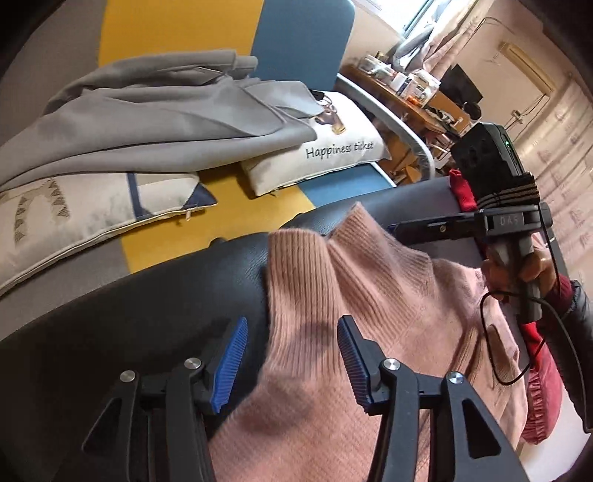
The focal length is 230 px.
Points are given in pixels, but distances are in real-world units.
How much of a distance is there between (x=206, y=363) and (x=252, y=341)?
0.204ft

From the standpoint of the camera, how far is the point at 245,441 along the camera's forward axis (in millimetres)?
93

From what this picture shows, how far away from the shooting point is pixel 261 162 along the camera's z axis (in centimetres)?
42.9

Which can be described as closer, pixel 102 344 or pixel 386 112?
pixel 102 344

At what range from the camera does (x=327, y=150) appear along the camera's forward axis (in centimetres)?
51.1

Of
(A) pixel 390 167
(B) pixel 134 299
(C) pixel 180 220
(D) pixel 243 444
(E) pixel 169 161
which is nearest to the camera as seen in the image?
(D) pixel 243 444

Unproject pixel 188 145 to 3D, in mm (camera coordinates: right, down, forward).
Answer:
(-162, -178, 305)

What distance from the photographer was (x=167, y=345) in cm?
11.5

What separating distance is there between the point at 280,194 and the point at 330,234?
1.077 feet

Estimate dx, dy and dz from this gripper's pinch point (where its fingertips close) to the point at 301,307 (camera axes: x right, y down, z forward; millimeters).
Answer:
(7, -4, 12)

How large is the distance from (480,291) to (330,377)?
0.284m

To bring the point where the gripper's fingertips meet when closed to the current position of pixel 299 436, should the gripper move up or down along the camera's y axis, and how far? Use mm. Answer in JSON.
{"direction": "down", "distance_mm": 67}

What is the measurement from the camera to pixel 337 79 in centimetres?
67.3

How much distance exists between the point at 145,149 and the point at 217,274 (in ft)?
0.900

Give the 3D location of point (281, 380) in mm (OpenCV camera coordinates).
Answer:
(-5, 68, 114)

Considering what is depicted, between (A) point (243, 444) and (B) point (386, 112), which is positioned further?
(B) point (386, 112)

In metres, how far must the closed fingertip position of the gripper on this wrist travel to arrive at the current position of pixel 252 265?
0.050

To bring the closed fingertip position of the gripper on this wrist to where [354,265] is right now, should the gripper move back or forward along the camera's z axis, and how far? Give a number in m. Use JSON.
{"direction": "forward", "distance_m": 0.043}

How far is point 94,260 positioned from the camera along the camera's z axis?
0.874ft

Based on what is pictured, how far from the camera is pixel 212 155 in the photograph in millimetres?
328

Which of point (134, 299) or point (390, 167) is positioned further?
point (390, 167)

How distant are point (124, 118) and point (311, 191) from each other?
0.434m

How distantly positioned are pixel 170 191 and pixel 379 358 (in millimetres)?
349

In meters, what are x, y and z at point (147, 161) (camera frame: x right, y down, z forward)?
(-0.214, -0.145, 0.271)

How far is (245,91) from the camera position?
404 millimetres

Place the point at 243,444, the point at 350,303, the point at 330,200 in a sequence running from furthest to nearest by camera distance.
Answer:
the point at 330,200 > the point at 350,303 > the point at 243,444

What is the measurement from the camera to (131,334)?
0.108 m
